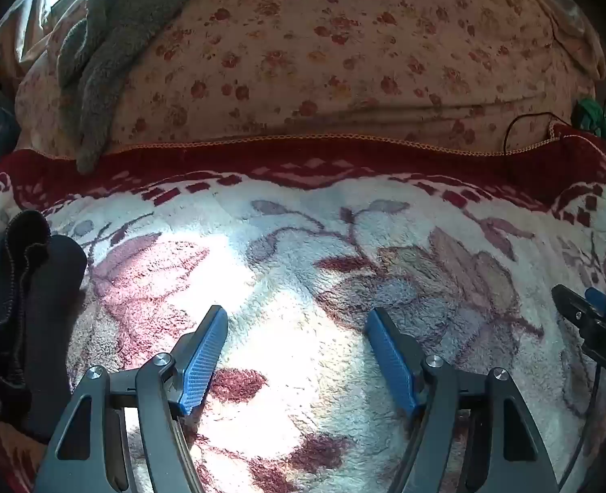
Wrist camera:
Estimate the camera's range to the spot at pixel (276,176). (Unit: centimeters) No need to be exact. Around 23 cm.
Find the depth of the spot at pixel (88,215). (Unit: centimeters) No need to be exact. I'd say 19 cm.
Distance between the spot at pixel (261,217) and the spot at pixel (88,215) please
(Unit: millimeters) Roughly 202 mm.
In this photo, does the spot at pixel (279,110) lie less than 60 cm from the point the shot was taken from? yes
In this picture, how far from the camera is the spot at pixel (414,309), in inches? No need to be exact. I'd estimate 4 in.
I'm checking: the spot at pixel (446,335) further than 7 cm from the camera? yes
